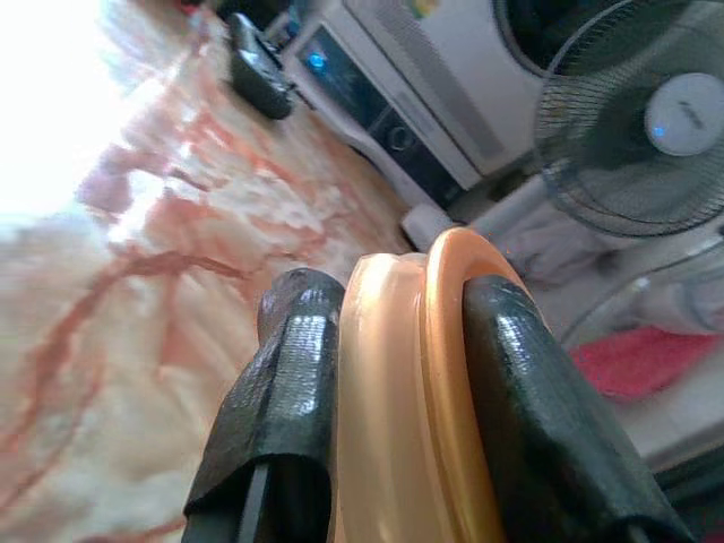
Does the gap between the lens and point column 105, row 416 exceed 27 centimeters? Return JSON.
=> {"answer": false}
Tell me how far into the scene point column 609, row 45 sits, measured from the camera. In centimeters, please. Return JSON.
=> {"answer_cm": 60.5}
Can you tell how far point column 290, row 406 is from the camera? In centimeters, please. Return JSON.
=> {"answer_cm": 6.0}
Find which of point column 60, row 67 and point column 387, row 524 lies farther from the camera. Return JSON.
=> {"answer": "point column 60, row 67"}
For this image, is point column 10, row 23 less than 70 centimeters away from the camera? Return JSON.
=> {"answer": true}
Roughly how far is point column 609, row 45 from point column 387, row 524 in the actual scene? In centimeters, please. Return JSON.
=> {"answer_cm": 71.1}
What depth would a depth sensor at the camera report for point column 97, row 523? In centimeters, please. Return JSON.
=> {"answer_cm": 14.7}
